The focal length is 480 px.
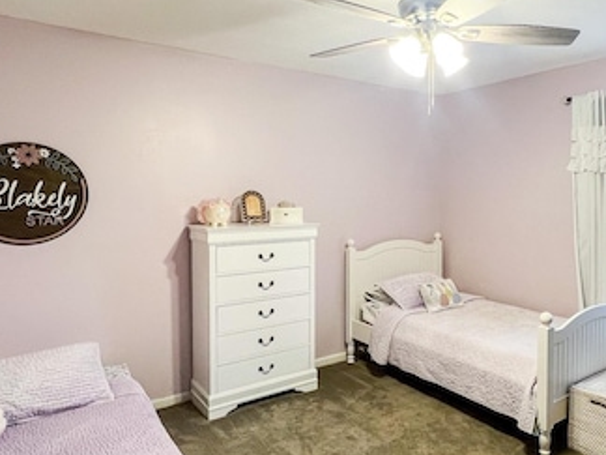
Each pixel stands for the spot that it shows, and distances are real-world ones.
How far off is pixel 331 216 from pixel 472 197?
129cm

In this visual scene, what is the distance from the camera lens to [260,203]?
374cm

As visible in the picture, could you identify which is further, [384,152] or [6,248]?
[384,152]

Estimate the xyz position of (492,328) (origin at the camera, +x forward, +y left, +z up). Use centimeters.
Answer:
(315, -132, -70)

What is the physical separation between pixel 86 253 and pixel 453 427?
246 centimetres

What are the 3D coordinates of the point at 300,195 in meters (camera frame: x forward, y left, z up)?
(3.94, -0.03, 0.26)

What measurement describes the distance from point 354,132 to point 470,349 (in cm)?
208

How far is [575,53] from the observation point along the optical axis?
2931mm

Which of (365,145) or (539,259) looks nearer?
(539,259)

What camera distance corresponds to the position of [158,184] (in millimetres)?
3499

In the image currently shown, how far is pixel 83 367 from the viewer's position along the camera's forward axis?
2.77 m

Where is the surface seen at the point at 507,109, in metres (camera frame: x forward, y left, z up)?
(3.74, -1.73, 0.99)

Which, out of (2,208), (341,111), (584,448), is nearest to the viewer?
(584,448)

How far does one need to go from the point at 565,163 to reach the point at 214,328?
2722 millimetres

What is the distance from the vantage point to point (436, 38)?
1.91m

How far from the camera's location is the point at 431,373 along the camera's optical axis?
10.4 feet

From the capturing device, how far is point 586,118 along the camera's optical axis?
3035mm

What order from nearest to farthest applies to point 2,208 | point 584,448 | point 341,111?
point 584,448
point 2,208
point 341,111

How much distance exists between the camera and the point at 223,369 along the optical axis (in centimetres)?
336

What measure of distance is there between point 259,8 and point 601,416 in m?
2.79

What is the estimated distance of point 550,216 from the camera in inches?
135

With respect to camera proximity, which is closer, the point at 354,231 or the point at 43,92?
the point at 43,92

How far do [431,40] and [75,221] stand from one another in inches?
93.7
